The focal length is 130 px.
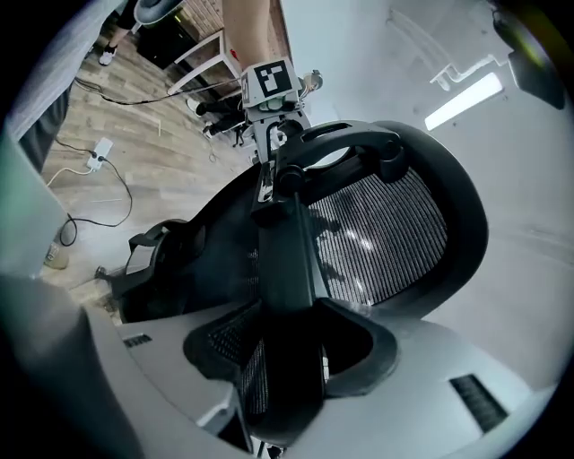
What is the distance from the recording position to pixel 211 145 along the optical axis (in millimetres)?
2026

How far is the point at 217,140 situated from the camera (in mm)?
2219

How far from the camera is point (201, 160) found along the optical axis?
1.767 meters

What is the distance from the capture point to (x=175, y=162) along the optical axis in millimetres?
1286

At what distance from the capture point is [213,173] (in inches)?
80.07

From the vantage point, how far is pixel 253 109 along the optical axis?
0.196 meters

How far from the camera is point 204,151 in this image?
1.853 meters

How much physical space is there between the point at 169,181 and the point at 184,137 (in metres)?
0.793

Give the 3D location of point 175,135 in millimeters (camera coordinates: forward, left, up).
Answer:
(1264, 1489, 1239)

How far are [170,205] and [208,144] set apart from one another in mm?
1433

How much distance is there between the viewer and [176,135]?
50.25 inches

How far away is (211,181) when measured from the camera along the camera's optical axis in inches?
76.66

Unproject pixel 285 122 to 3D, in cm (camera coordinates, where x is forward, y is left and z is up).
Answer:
(23.4, 0.5, 21.9)

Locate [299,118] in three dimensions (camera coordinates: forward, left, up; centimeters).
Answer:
(22.7, -2.2, 22.2)
